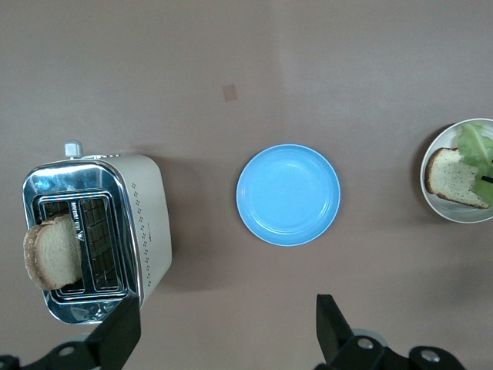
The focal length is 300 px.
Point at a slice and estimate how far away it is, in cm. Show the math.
Position in the image: (51, 247)
Opposite edges: (44, 221), (60, 287)
Size in the image = sqrt((60 - 44)**2 + (287 - 221)**2) = 68 px
Physical size ~ 9.7 cm
Distance from the camera = focal length * physical size / size in the image = 300 * 9.7 / 68 = 42.8 cm
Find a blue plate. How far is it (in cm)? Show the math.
Position in the image: (288, 190)
Opposite edges: (236, 195), (340, 195)
Size in the image = 340 - 236 = 104 px
Physical size ~ 19.9 cm
Distance from the camera = focal length * physical size / size in the image = 300 * 19.9 / 104 = 57.4 cm
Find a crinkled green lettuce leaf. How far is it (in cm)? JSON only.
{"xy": [474, 146], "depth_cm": 55.4}
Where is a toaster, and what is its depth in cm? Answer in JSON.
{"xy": [112, 196], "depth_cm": 41.6}
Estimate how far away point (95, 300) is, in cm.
44.2
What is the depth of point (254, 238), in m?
0.612
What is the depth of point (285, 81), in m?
0.562
